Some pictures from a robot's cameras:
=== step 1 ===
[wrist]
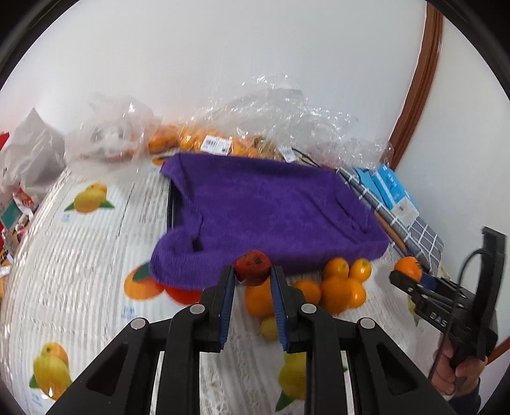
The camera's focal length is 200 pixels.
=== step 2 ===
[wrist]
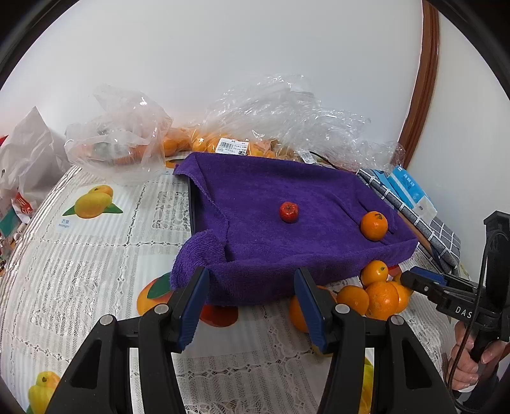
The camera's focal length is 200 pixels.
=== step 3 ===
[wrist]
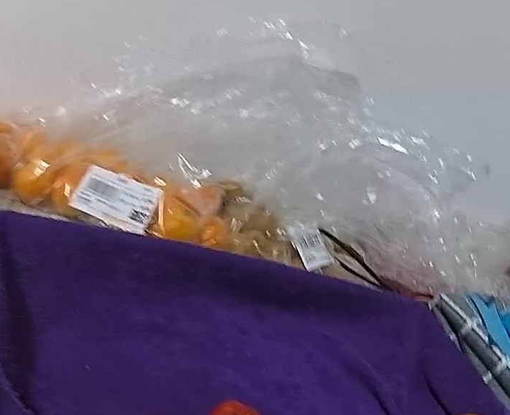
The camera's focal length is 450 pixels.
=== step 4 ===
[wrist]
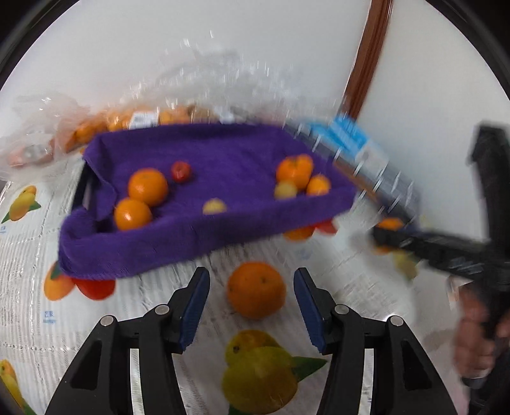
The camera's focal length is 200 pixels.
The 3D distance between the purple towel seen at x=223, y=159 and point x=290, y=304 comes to 209 mm.
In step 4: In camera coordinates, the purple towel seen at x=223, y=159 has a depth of 268 mm.
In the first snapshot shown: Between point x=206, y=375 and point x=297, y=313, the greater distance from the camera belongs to point x=206, y=375.
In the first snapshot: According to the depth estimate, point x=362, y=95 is 441 mm from the camera.
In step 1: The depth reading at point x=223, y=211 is 262 mm.
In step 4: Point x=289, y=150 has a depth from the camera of 317 mm.
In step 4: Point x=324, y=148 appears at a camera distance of 311 mm.
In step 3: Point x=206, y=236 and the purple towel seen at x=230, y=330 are 89 mm apart.
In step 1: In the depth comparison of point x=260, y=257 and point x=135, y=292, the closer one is point x=260, y=257.
